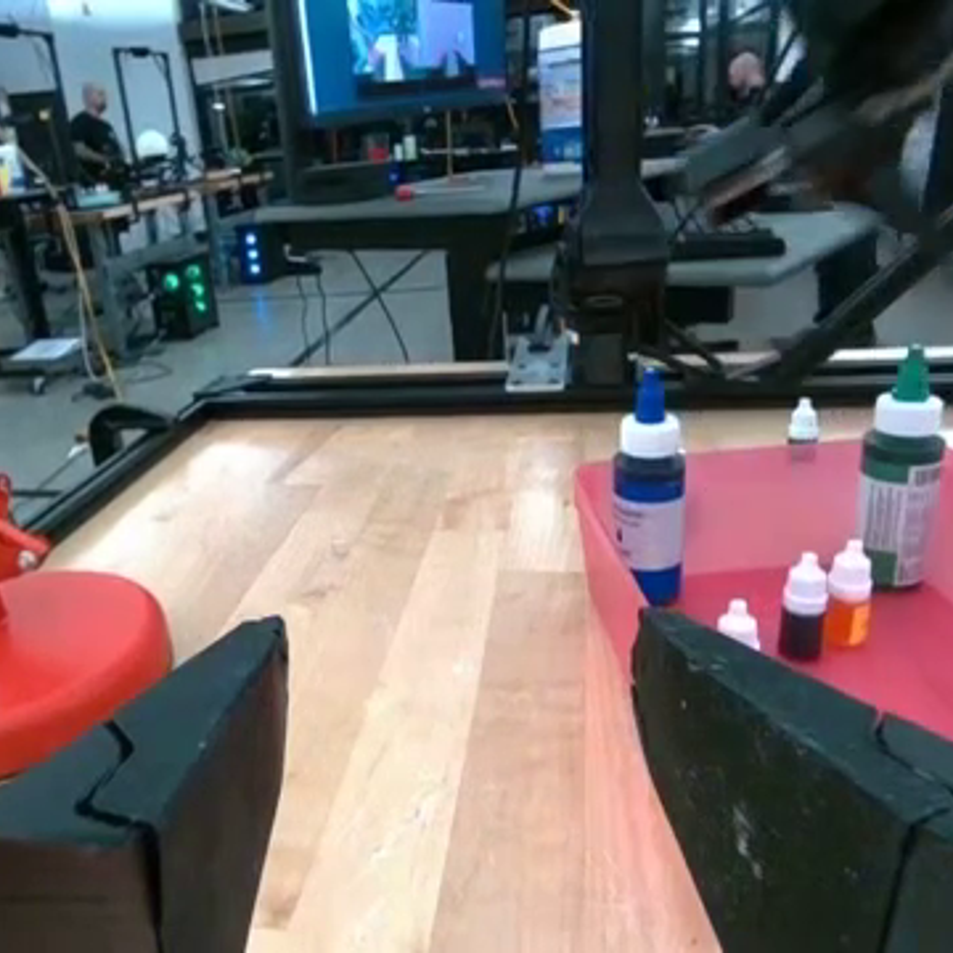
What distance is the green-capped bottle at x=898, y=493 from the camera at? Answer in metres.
0.395 metres
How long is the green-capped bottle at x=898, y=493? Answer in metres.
0.116 metres
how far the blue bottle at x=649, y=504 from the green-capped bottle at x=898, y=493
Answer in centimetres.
11.3 centimetres
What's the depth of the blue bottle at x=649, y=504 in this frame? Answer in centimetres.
41.1 centimetres
